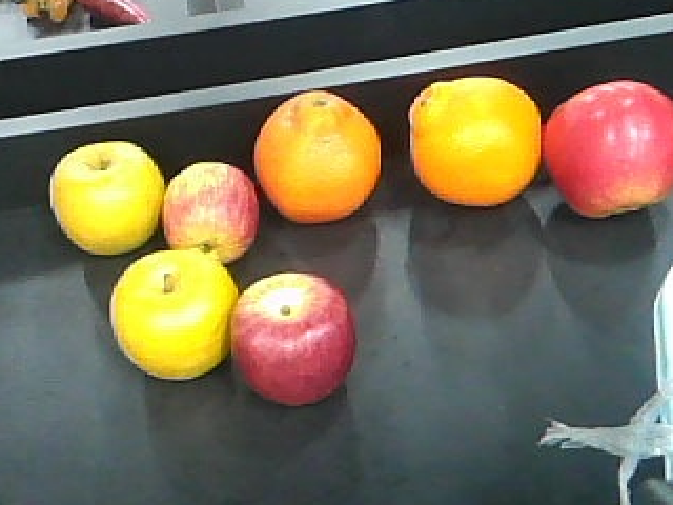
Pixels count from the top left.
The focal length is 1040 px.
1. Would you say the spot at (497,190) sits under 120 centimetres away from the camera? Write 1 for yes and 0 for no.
1
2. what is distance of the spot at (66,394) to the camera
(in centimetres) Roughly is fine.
66 centimetres.
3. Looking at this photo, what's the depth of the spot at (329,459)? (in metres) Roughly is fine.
0.61 metres.
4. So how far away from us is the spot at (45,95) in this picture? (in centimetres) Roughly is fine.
85 centimetres.
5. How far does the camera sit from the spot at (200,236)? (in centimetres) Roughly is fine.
70 centimetres.
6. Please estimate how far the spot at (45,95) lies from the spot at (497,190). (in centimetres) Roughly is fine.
38 centimetres.
